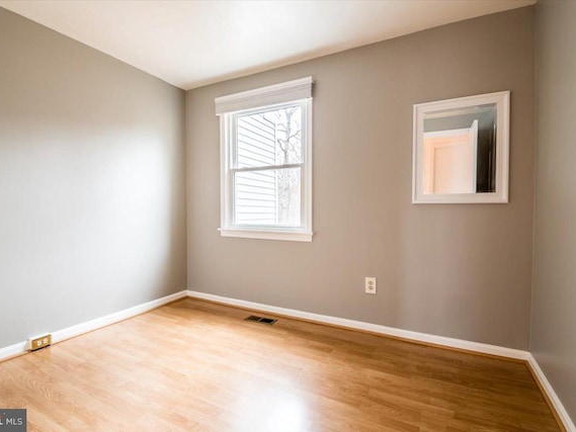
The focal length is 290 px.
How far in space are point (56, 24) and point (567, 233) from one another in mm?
3681

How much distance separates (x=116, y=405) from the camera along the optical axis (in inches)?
61.8

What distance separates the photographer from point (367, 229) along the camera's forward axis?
2.55 metres

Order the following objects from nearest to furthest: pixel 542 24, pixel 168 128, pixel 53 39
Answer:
pixel 542 24 < pixel 53 39 < pixel 168 128

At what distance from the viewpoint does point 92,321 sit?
2.56 metres

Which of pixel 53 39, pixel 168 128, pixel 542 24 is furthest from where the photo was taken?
pixel 168 128

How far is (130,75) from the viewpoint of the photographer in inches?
113

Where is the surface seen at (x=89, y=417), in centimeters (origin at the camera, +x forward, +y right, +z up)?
(147, -102, -104)

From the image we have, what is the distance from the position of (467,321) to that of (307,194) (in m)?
1.64

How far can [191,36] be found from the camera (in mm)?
2421

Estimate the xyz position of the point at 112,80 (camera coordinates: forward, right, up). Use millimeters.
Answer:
(2719, -1658, 1282)

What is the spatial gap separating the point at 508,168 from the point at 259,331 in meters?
2.30

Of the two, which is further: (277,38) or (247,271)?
(247,271)

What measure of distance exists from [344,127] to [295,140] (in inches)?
20.9

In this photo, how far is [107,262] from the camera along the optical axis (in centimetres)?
271

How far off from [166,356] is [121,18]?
2547mm

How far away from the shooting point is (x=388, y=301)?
2.49m

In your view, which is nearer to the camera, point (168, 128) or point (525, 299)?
point (525, 299)

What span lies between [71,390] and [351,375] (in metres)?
1.70

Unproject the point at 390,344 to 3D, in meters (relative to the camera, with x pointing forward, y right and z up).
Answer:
(2.35, 0.81, -1.02)

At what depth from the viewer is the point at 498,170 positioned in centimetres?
211

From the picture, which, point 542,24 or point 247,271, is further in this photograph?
point 247,271

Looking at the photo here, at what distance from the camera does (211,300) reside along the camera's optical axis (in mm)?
3393
